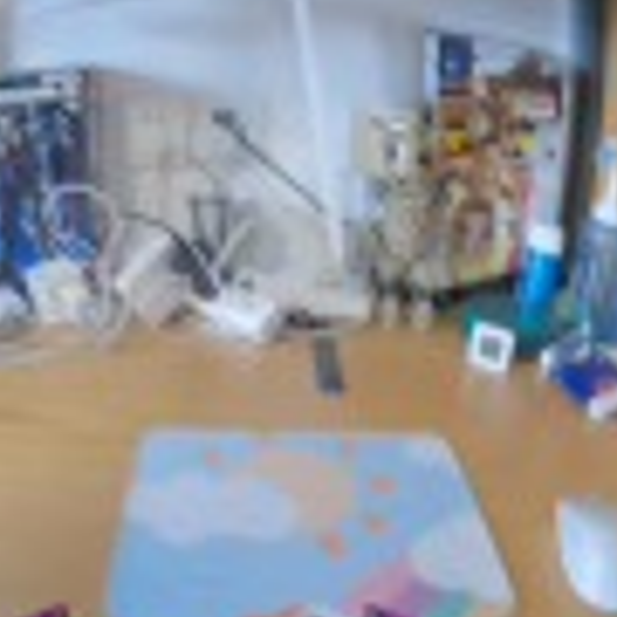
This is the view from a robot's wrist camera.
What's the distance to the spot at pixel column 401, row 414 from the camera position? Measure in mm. 539 mm
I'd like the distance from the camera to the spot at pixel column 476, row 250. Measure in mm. 767 mm
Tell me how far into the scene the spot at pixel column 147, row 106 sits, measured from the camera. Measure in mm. 723 mm
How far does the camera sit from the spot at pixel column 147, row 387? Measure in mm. 551 mm
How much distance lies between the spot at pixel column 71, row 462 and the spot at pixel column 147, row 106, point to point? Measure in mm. 481 mm
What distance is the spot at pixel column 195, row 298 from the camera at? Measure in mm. 688 mm
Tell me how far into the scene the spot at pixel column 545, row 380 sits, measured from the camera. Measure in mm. 624 mm
